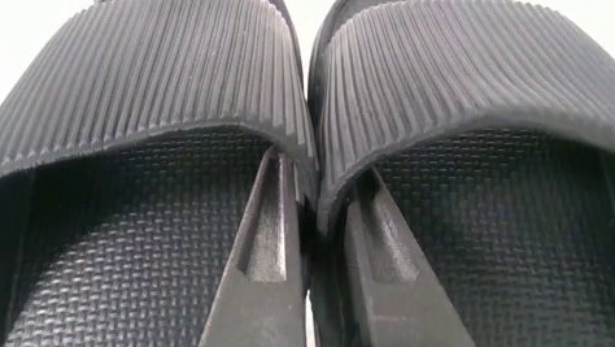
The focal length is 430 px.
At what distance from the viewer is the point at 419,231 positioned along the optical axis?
107mm

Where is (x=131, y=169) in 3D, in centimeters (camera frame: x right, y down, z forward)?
(-4.6, -0.1, 10.9)

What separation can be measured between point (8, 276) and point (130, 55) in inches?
2.34

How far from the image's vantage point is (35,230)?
0.332ft

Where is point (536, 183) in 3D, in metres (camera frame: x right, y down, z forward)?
(0.059, 0.003, 0.112)

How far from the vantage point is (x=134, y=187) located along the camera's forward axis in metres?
0.107

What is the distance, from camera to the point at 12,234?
9.7 centimetres

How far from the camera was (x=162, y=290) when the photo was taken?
9.5 centimetres

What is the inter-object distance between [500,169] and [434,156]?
0.69 inches

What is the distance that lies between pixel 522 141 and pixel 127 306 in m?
0.107

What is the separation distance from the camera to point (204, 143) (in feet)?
0.370

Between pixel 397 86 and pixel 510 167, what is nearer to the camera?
pixel 397 86

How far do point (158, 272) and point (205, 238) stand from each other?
0.013 metres

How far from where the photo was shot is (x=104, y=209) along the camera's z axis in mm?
104

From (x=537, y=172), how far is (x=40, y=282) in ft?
0.416

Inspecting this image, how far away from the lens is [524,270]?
0.103m

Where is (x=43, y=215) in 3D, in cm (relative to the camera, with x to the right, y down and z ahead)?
(-6.6, 1.0, 10.3)

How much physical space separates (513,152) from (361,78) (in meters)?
0.054

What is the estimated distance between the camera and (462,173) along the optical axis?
11.3 cm

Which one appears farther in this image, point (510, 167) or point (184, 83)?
point (510, 167)
